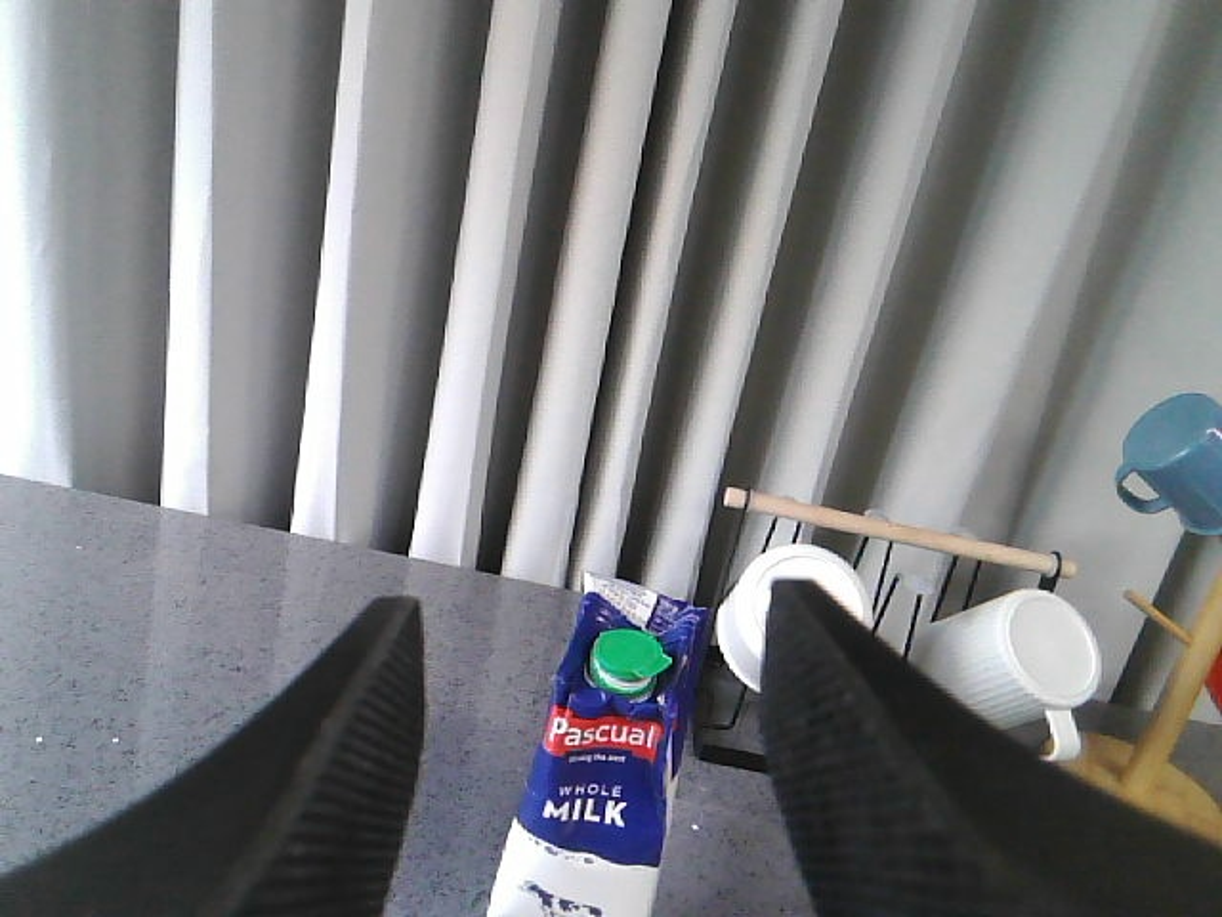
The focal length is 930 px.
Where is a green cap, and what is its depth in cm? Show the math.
Location: (625, 658)
Opposite edges: (592, 650), (659, 672)
Apparent size = √((659 - 592)² + (672 - 650)²) = 71 px
Real size ≈ 3.1 cm
Distance from the camera = focal length × real size / apparent size = 930 × 3.1 / 71 = 40.6 cm
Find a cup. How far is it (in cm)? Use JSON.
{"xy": [1016, 658], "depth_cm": 59.7}
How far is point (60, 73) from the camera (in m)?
0.717
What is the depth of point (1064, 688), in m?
0.590
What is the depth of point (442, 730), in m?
0.633
